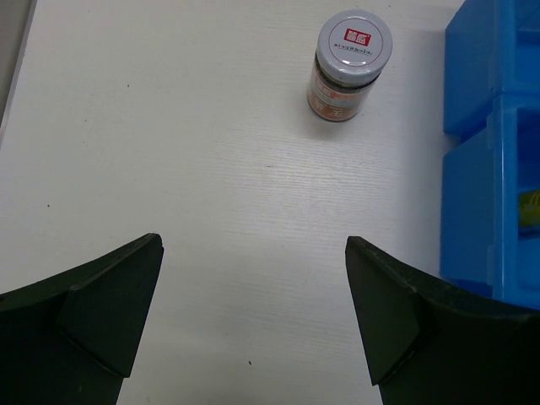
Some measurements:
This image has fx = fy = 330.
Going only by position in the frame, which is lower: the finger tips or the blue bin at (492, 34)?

the finger tips

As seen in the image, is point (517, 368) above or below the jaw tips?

below

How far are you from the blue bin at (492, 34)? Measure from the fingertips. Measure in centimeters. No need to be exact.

27 cm

